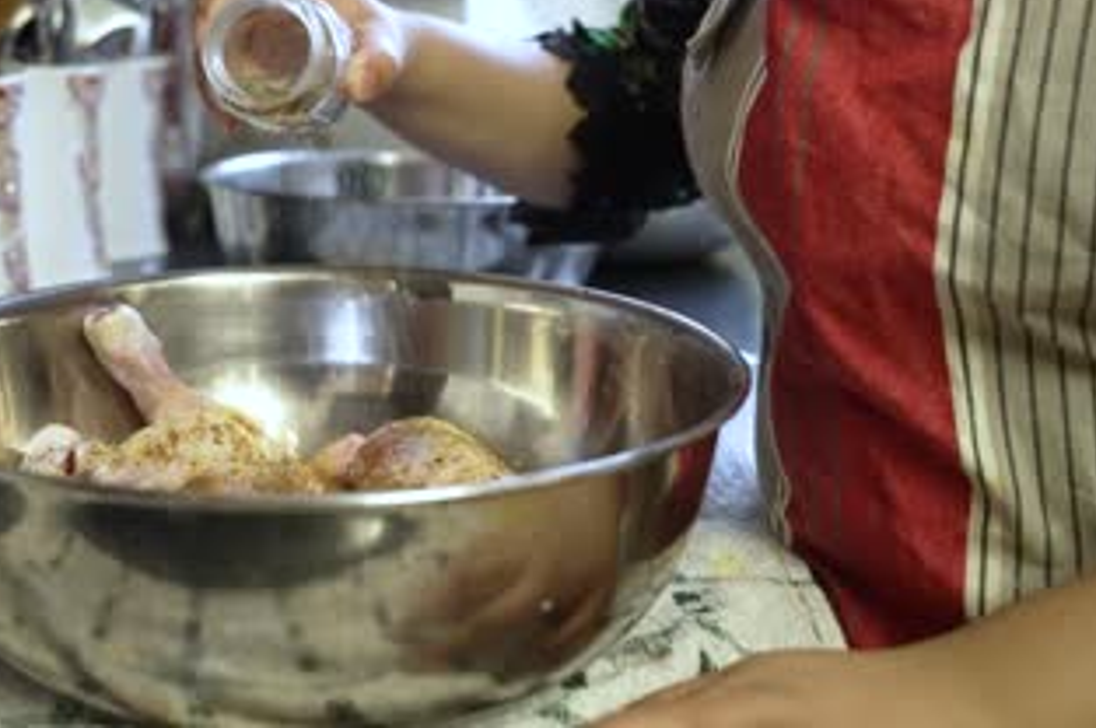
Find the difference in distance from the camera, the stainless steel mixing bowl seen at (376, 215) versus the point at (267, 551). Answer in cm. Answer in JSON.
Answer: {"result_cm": 59.1}
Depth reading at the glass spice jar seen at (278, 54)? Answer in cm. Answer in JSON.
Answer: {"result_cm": 91.9}
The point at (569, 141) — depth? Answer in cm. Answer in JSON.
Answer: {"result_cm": 115.6}
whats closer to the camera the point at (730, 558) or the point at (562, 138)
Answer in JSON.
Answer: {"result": "point at (730, 558)"}
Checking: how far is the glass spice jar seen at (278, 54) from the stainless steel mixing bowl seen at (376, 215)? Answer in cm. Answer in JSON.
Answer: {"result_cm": 35.0}
